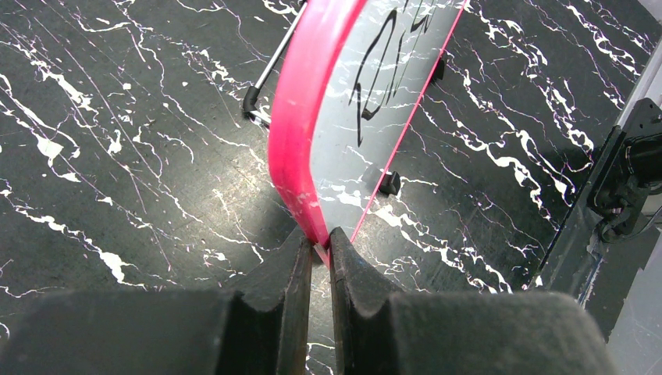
- farther from camera (the spot at column 558, row 148 vs the spot at column 221, row 237): the spot at column 558, row 148
- farther one between the spot at column 215, row 127 and the spot at column 527, row 127: the spot at column 527, row 127
- the spot at column 617, row 341 camera distance: 39.8 centimeters
